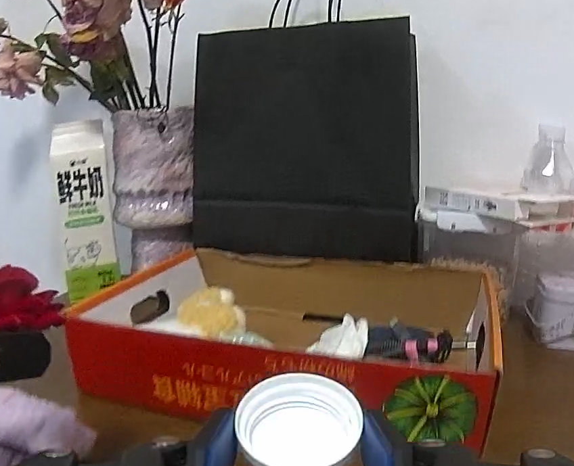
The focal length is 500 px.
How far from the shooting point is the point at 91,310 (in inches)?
15.89

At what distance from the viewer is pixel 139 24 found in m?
0.69

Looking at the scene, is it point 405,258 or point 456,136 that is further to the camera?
point 456,136

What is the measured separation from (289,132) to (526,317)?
33.2 centimetres

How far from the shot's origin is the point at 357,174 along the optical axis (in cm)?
51.9

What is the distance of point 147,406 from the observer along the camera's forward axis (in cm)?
36.4

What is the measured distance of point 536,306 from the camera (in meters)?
0.48

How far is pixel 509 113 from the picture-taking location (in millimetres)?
559

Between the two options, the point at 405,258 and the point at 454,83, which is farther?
the point at 454,83

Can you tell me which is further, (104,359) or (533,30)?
(533,30)

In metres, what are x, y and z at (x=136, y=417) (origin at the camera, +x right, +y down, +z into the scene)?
(-0.116, 0.138, 0.353)

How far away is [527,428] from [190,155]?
0.47m

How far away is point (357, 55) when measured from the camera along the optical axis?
49.6cm

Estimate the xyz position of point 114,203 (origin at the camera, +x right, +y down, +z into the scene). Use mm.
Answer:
(-223, -42, 627)

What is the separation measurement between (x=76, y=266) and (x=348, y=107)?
385 millimetres

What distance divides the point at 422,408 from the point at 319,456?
182 mm

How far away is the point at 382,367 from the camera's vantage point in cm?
29.0
